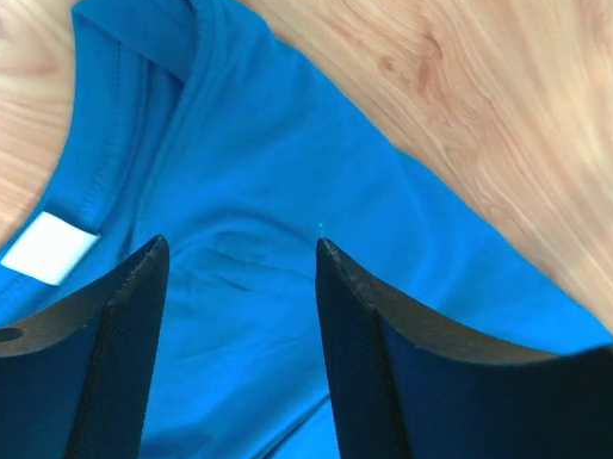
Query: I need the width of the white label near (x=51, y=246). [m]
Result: around 0.023 metres
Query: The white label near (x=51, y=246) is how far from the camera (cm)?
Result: around 16.5 centimetres
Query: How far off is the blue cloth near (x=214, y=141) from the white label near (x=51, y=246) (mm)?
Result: around 69 millimetres
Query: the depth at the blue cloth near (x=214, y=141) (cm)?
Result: around 16.4 centimetres
